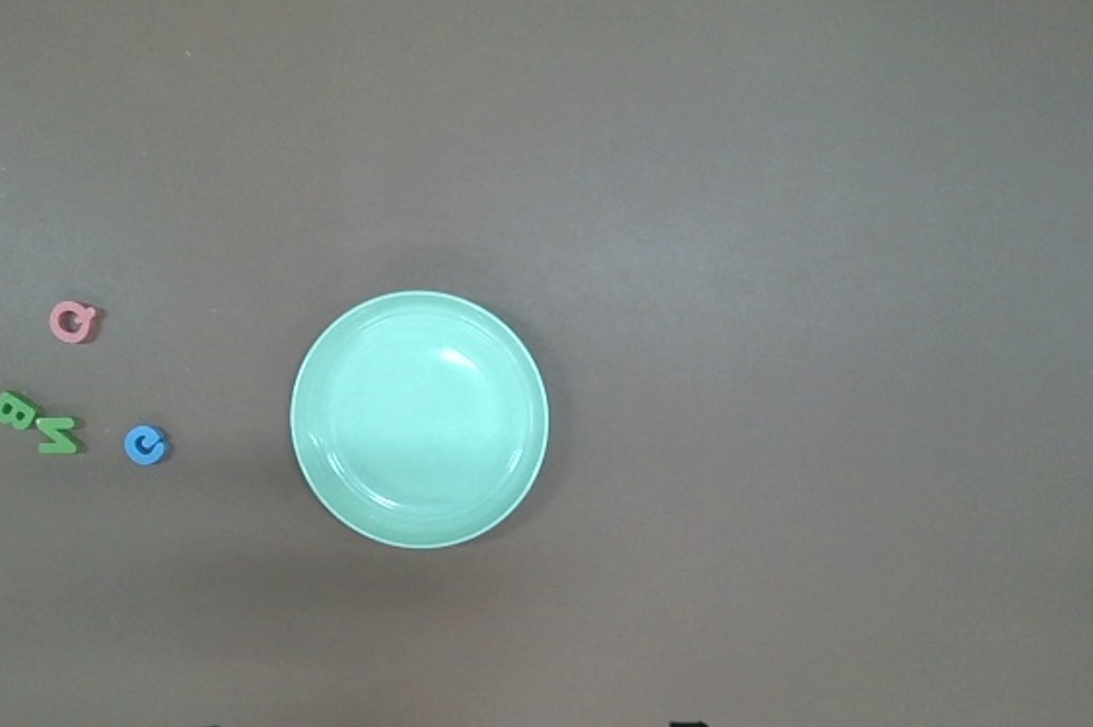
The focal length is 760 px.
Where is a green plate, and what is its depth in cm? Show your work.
Location: (421, 403)
Edge pixels: (292, 419), (547, 419)
Apparent span = 547 - 292 = 255 px
Physical span ≈ 19.7 cm
Distance from the camera = focal length × physical span / apparent span = 760 × 19.7 / 255 = 58.7 cm
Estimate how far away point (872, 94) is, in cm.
55.4
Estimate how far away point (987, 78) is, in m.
0.550
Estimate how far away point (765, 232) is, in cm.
57.1
